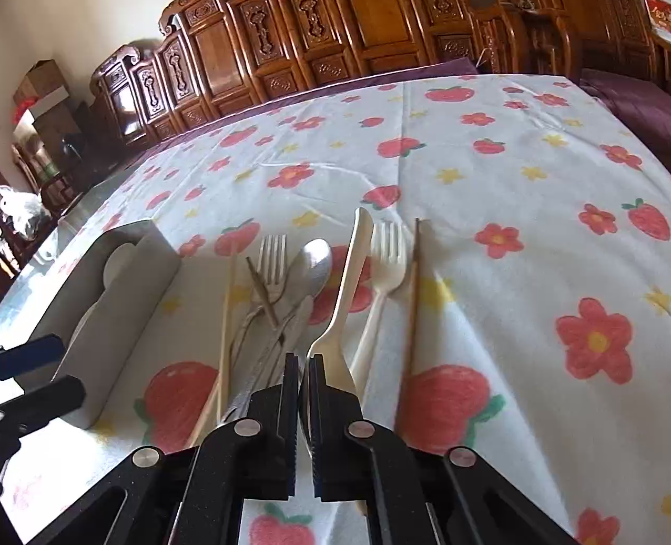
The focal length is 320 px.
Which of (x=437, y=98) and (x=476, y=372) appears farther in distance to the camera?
(x=437, y=98)

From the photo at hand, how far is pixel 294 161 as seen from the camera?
15.14 inches

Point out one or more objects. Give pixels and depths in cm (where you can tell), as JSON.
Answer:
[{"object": "tray", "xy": [135, 298], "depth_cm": 24.4}, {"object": "cream spoon", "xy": [346, 283]}]

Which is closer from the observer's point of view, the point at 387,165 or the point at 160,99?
the point at 387,165

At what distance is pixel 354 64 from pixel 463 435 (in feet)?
4.066

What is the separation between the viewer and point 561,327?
0.149 metres

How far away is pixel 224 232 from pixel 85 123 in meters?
2.089

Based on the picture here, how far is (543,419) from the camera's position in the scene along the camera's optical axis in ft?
0.399

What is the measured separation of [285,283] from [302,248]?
33mm

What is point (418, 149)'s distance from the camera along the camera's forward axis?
321mm

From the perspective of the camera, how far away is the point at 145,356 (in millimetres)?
226

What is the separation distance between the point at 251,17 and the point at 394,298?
1.374 m

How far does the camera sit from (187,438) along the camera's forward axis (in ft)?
0.544

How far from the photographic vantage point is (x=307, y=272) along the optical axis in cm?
22.9

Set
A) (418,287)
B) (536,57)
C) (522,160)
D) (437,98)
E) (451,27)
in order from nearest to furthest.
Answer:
1. (418,287)
2. (522,160)
3. (437,98)
4. (536,57)
5. (451,27)

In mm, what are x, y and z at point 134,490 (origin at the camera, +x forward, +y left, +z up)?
(48, 42, -47)

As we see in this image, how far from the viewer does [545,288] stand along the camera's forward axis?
170 mm

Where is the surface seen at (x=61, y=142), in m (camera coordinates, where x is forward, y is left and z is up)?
(1.325, 1.637, 0.828)
